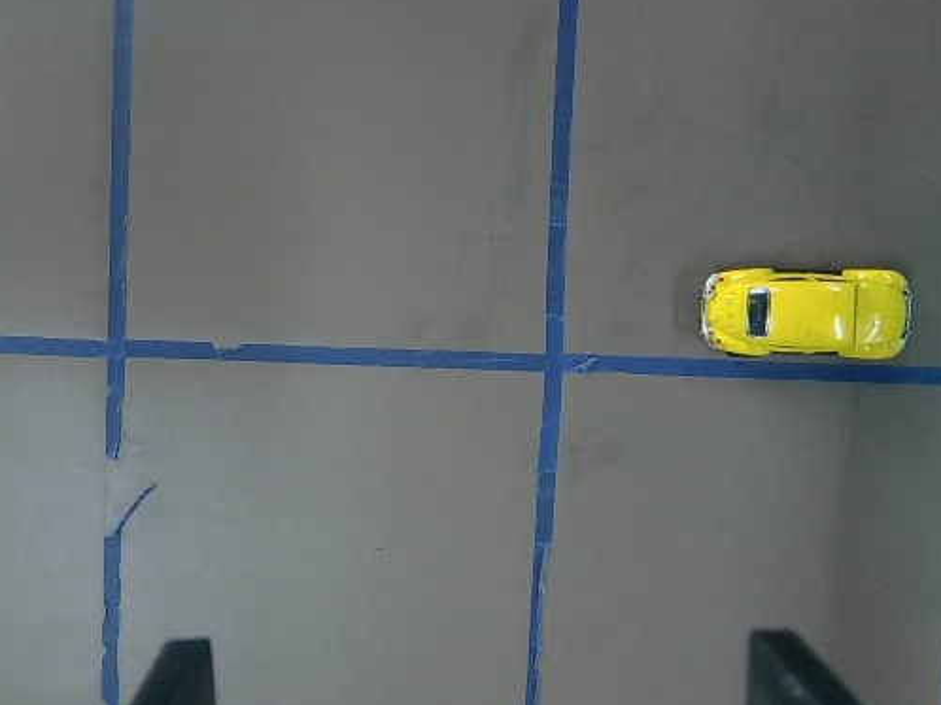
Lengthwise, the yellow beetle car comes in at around 10.6 cm.
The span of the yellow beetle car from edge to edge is 4.1 cm.
